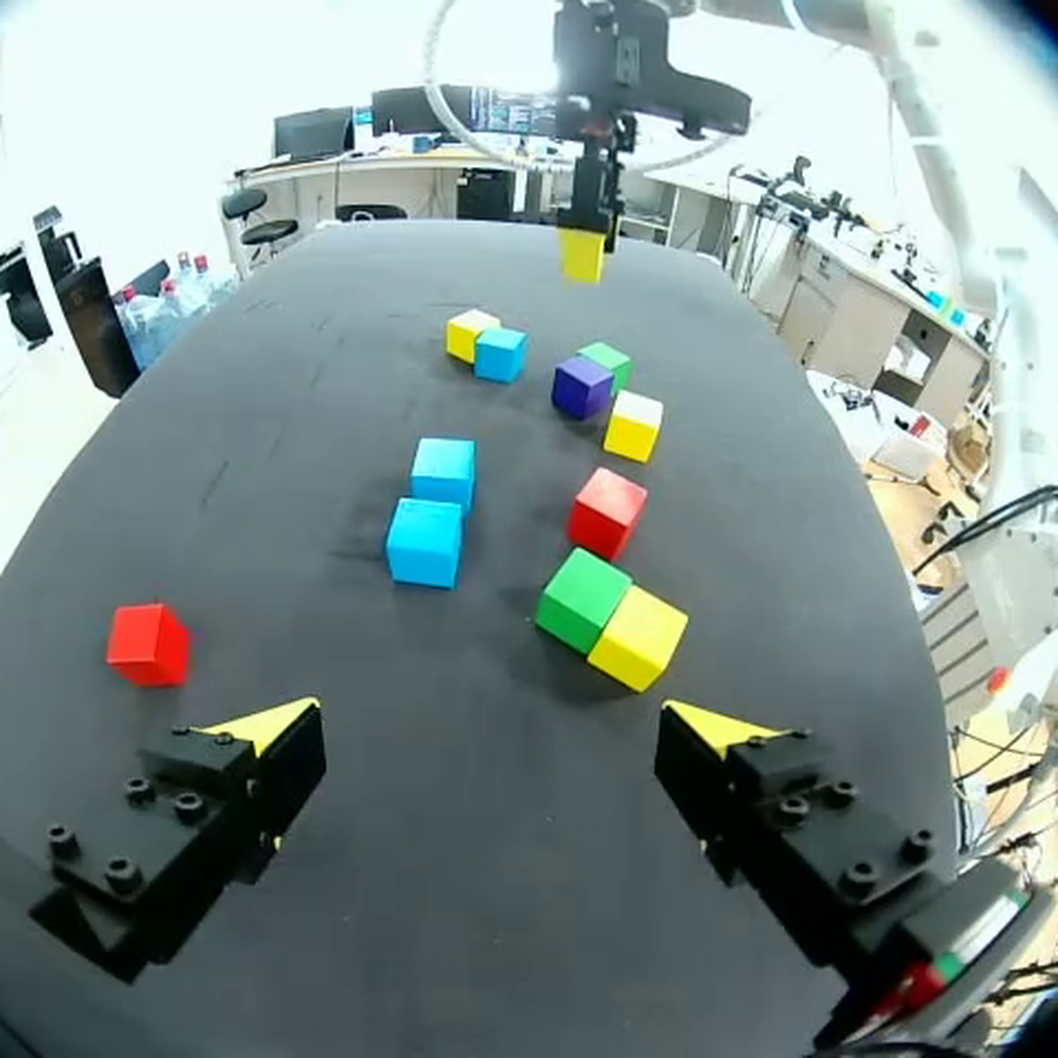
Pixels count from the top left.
Which sits in front relative to the camera, the blue cube at [426, 530] or the purple cube at [583, 386]?
A. the purple cube
B. the blue cube
Answer: B.
Give your best guess for how wide the green cube at [583, 596] is.
A. 28 mm
B. 17 mm
Answer: A.
Does a 20 mm opening suffice to grasp the blue cube at [426, 530] across its width?
A. No
B. Yes
Answer: A.
